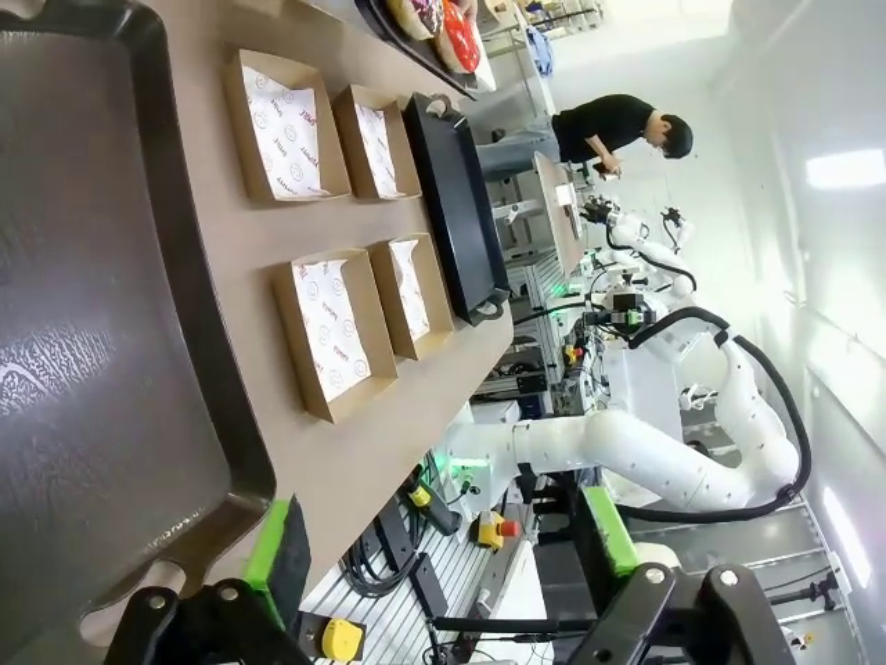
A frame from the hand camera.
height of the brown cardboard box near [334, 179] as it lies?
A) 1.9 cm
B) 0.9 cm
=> A
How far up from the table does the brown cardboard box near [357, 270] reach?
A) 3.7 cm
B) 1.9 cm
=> B
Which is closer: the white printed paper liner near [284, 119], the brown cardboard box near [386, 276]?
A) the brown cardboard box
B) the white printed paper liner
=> B
